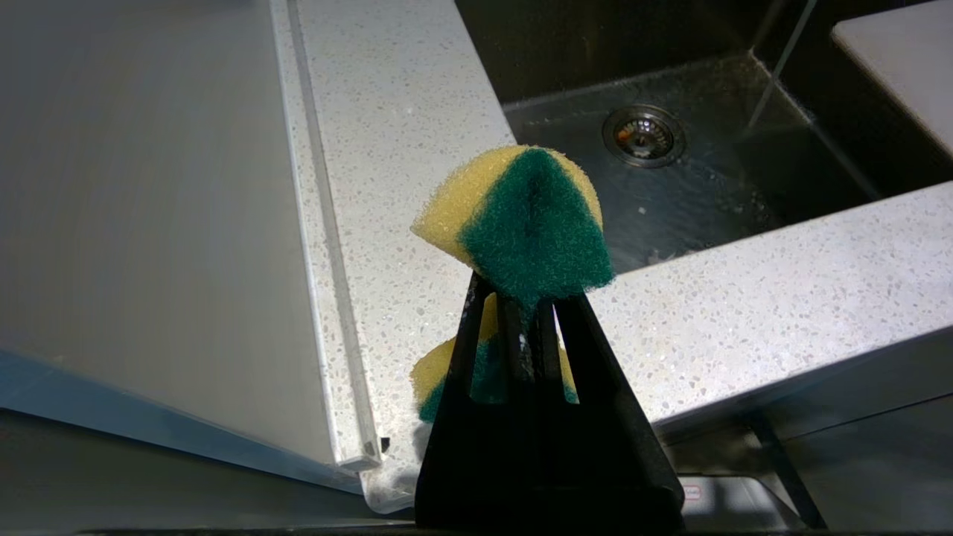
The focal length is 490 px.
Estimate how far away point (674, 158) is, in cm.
68.0
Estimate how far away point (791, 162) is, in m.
0.668
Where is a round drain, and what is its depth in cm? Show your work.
Pixel: (643, 136)
Edges: (603, 136), (683, 136)
Apparent size = 683 - 603 = 80 px
Actual size ≈ 11.7 cm
Distance = focal length * actual size / apparent size = 490 * 11.7 / 80 = 71.7 cm
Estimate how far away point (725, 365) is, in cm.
30.3
